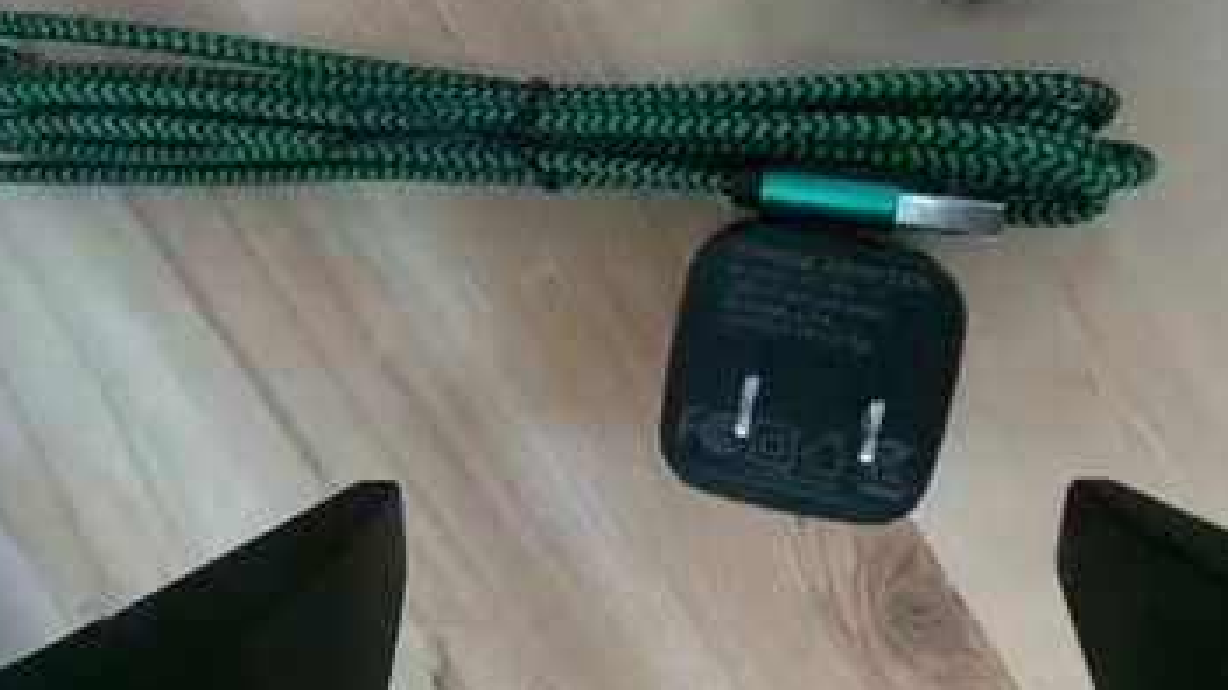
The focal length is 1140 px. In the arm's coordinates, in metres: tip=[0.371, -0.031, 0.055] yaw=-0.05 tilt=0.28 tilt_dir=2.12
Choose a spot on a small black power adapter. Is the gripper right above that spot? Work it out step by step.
Small black power adapter: pixel (823, 313)
Where the gripper would land: (759, 478)
Offset right in the picture ≈ 0.008 m
Offset up in the picture ≈ 0.019 m
Picture right, in the arm's axes = (cos(yaw), sin(yaw)) = (cos(-0.05), sin(-0.05)) = (0.999, -0.050)
Picture up, in the arm's axes = (-sin(yaw), cos(yaw)) = (0.050, 0.999)
Move = offset right × picture right + offset up × picture up = 0.008 × (0.999, -0.050) + 0.019 × (0.050, 0.999) = (0.009, 0.019) m
New position = tip + move = (0.371, -0.031) + (0.009, 0.019) = (0.380, -0.012) m
Distance to move = √(0.009² + 0.019²) = 0.021 m
Lined up (within 0.02 m)? 0.021 ≥ 0.02, so no
